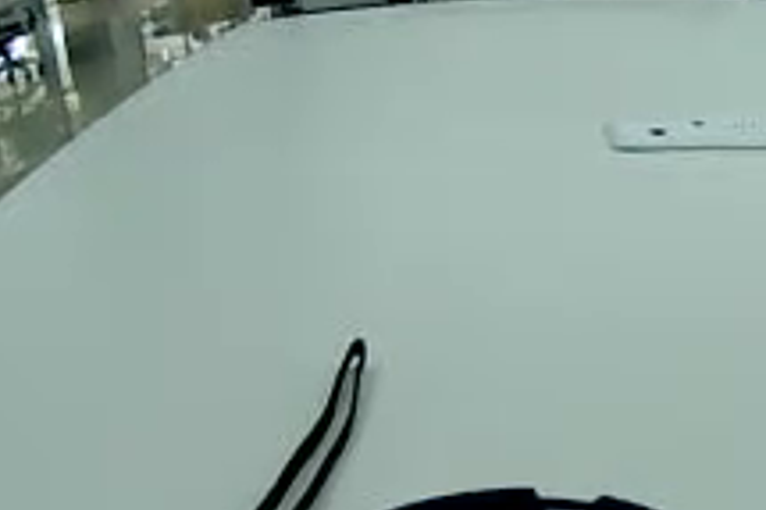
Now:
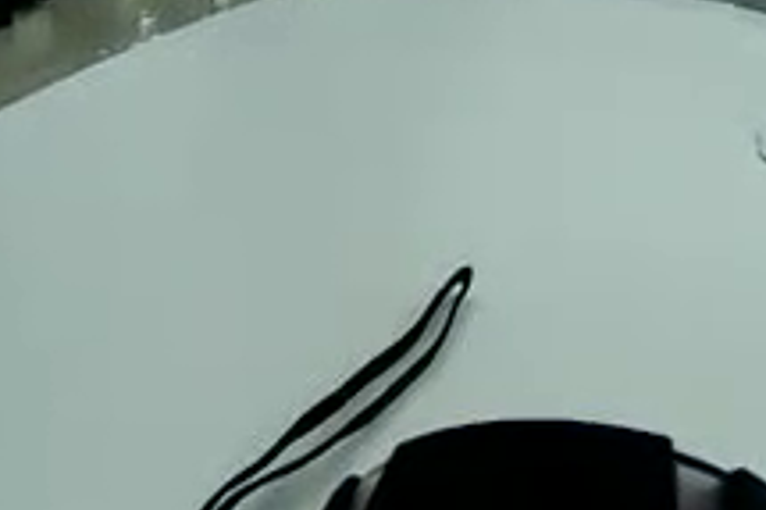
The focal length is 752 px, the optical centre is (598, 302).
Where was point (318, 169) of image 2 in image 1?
[202, 275]
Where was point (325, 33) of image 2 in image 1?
[179, 131]
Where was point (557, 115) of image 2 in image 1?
[413, 158]
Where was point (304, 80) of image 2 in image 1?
[168, 187]
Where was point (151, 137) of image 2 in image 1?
[40, 285]
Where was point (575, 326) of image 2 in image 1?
[472, 365]
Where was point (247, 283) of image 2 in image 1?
[165, 408]
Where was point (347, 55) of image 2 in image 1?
[202, 149]
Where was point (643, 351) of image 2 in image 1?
[540, 372]
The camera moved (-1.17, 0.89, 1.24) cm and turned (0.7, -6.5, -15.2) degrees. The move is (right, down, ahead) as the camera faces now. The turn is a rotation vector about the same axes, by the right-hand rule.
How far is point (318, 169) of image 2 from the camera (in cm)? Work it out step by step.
In image 1: (202, 275)
Lens distortion: too large to triangulate
Estimated depth: about 32.2 cm
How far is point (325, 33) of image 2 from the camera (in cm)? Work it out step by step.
In image 1: (179, 131)
Lens distortion: too large to triangulate
Estimated depth: about 52.1 cm
